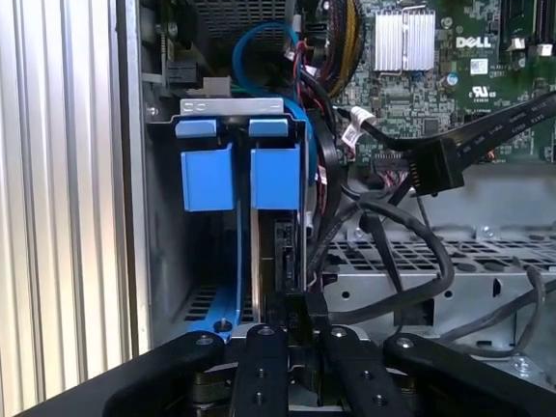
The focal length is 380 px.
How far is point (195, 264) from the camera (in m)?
0.257
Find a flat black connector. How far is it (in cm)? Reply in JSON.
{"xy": [433, 169], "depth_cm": 10.5}
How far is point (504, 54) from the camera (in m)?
0.285
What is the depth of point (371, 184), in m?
0.300
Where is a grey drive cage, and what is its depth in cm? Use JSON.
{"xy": [235, 107], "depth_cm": 16.1}
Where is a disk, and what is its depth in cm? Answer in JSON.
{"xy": [274, 179], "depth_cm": 16.3}
